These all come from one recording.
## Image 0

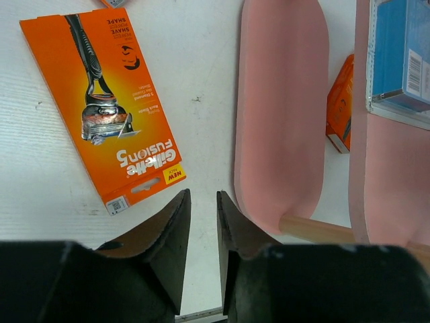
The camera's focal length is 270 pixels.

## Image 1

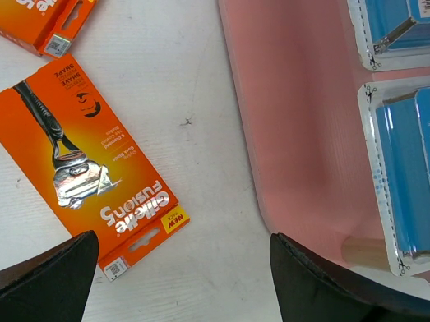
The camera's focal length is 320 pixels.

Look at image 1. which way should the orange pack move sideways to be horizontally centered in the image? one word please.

Right

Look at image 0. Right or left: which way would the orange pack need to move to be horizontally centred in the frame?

Left

